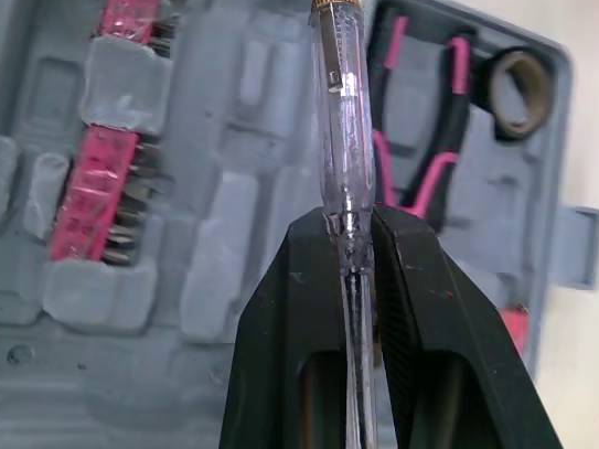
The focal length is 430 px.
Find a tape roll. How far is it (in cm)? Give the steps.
Location: (517, 63)
Edges: (493, 57), (538, 128)
Apparent size = sqrt((538 - 493)**2 + (128 - 57)**2) = 84 px
Real size ~ 4.4 cm
Distance = focal length * real size / apparent size = 430 * 4.4 / 84 = 22.5 cm
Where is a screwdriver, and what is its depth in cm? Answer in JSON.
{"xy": [337, 13], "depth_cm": 9.8}
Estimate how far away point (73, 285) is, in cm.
14.0
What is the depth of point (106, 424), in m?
0.146
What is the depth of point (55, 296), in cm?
13.7
